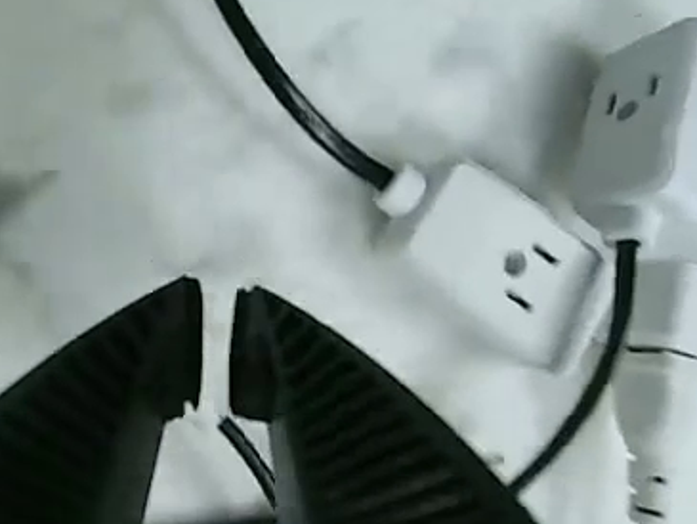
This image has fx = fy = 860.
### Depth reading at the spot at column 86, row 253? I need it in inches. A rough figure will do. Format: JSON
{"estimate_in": 7}

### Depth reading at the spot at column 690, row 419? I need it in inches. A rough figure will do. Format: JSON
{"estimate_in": 8}

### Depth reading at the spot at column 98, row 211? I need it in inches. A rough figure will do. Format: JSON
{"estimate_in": 7}

